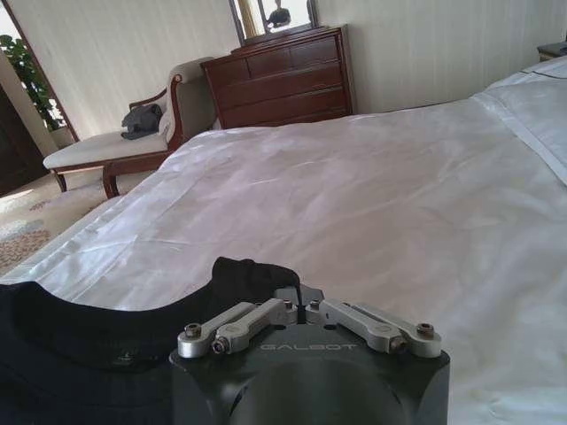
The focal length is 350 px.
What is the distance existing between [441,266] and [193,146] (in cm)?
112.4

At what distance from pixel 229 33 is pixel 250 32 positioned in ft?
0.702

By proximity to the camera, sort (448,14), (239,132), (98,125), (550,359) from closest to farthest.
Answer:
(550,359) < (239,132) < (448,14) < (98,125)

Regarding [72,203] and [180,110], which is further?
[72,203]

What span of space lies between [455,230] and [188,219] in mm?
570

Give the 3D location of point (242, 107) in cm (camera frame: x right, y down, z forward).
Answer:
(-31.0, -91.0, 292.6)

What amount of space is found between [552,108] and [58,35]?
4.290 metres

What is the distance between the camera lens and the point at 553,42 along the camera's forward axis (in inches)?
100.78

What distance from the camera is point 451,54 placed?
2.774 meters

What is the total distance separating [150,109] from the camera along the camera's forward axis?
10.506 ft

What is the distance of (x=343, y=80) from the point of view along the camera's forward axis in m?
2.631

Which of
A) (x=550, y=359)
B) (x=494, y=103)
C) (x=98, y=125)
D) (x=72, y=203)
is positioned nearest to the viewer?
(x=550, y=359)

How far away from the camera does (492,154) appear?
762 millimetres

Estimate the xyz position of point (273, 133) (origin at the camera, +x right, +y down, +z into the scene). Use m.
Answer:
(-0.022, -0.314, 1.328)

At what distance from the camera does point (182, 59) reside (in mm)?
3326

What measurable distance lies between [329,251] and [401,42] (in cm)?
283.1

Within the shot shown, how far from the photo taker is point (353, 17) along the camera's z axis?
2.817 metres

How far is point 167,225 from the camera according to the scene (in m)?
0.819

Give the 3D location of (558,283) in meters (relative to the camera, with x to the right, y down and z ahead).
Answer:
(0.353, 0.087, 0.434)

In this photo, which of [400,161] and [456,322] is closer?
[456,322]

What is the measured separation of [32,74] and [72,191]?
1.868 m

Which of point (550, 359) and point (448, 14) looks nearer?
point (550, 359)

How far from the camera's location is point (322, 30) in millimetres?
2559
